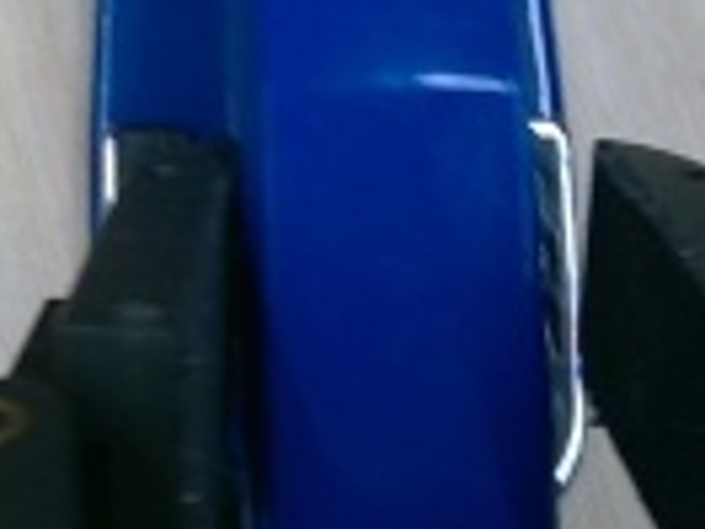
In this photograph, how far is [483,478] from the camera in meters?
0.085

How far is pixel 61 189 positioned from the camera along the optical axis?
0.467 ft

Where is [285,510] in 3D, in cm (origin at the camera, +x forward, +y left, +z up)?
(8.4, 0.5, -1.7)

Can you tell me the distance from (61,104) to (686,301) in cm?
8.9

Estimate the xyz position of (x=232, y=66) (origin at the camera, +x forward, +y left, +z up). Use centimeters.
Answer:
(8.8, 0.9, 1.5)

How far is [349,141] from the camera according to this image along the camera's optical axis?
83mm

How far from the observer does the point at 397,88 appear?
8.3 centimetres

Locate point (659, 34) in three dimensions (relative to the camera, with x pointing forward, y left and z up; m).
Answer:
(0.154, -0.041, 0.031)

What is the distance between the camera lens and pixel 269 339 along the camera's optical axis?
0.273ft

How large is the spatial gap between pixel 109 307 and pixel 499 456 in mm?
31

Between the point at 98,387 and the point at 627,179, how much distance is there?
46 millimetres

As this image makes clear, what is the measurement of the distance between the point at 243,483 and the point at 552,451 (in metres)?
0.023

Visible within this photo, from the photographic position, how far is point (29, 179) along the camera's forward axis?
0.142 m

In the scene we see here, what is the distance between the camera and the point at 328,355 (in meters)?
0.083

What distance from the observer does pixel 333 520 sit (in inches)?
3.31

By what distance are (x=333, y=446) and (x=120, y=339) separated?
0.069ft

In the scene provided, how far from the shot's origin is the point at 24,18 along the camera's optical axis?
0.470 ft
